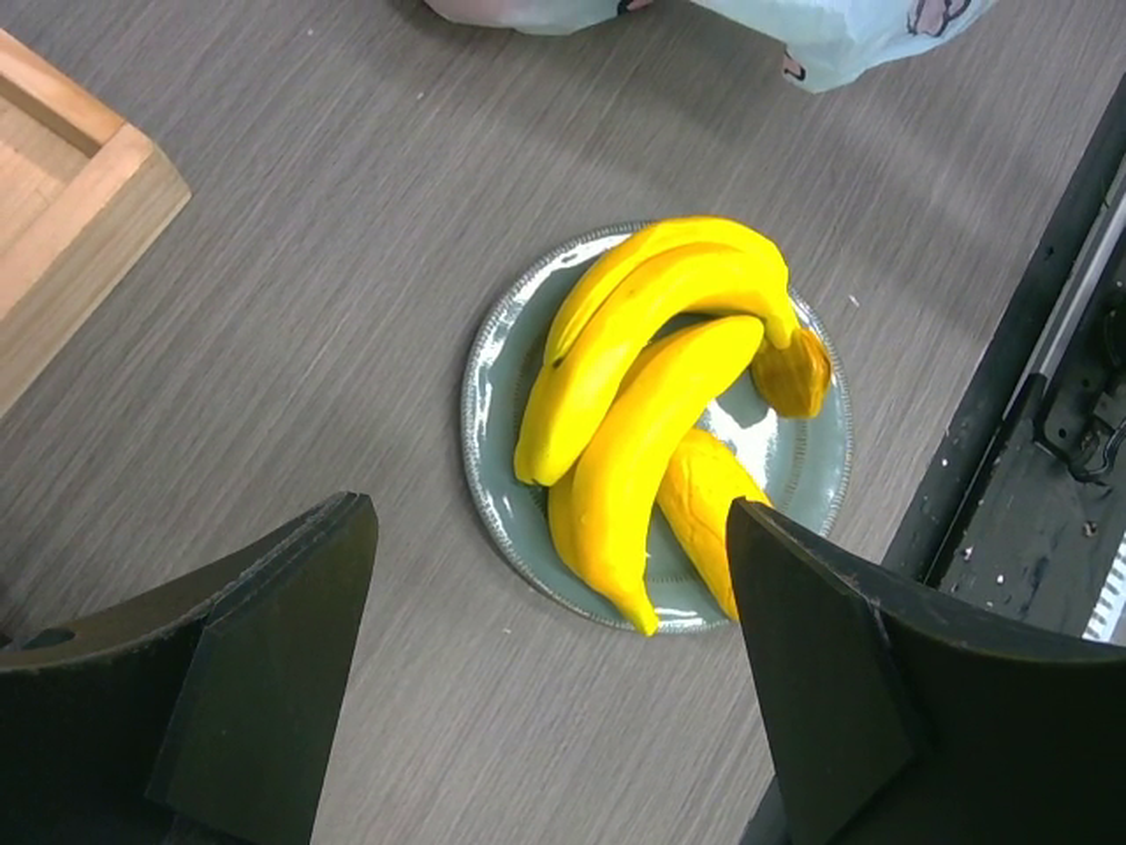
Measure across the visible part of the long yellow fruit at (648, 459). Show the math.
Actual size ≈ 13.3 cm
Edges: (600, 591), (697, 326)
Size in pixels = √((697 - 600)² + (591 - 326)²) = 282 px
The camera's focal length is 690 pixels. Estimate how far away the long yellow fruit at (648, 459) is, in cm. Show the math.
Depth = focal length × actual size / size in pixels = 690 × 13.3 / 282 = 32.5 cm
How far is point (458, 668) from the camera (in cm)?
35.0
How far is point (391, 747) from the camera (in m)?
0.340
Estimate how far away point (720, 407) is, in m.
0.385
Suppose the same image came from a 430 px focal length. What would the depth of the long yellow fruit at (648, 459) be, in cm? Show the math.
Depth = focal length × actual size / size in pixels = 430 × 13.3 / 282 = 20.3 cm
